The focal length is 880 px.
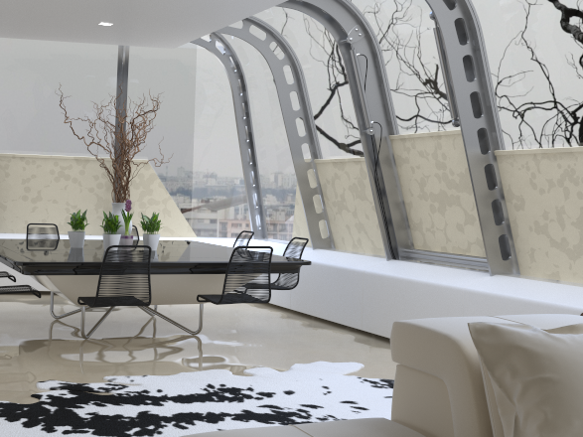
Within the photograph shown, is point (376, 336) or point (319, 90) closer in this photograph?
point (376, 336)

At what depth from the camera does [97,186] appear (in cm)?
1112

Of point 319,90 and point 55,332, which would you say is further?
point 319,90

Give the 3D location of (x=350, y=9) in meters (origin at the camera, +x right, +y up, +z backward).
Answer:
(0.54, 1.94, -8.15)

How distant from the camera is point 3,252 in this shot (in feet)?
24.0

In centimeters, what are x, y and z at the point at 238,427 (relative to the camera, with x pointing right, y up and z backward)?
(-29, -117, -493)

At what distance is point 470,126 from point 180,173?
5.19 m

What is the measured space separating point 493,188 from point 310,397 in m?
2.58

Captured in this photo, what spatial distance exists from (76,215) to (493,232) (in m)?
3.84

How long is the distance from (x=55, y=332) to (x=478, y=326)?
5.86 m

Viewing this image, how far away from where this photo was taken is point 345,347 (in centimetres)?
780

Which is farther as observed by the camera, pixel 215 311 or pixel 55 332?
pixel 215 311

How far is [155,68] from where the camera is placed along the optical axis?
10837mm

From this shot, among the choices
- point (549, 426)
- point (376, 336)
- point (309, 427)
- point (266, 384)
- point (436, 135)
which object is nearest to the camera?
point (549, 426)

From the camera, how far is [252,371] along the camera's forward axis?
6502mm

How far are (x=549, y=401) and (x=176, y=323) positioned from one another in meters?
5.84

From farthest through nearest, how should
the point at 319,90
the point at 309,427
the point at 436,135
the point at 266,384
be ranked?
the point at 319,90 → the point at 436,135 → the point at 266,384 → the point at 309,427

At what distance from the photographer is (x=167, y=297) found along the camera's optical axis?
7.68m

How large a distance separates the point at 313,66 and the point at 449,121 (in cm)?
228

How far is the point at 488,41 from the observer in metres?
6.91

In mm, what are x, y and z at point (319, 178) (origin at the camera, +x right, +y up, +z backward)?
(310, 452, -9876)

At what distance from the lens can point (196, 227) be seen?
38.2 feet

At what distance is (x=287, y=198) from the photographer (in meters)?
10.9
